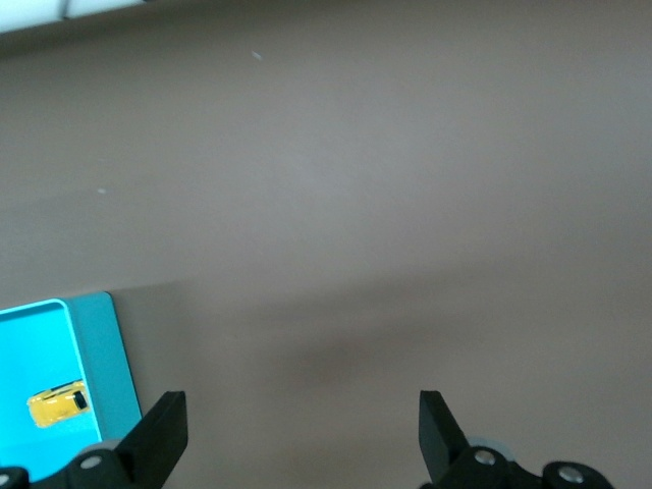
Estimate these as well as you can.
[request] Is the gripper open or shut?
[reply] Open
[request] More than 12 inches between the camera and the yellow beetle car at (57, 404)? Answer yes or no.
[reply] yes
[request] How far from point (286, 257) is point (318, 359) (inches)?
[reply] Roughly 5.9 inches in a straight line.
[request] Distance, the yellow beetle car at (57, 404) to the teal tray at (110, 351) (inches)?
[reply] About 4.2 inches apart.
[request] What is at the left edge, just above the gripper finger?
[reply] It is a blue tray with a small yellow toy car in it.
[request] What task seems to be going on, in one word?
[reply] Sorting
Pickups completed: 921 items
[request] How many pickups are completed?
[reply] 921 items
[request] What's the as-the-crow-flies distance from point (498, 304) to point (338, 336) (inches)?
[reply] About 8.8 inches.
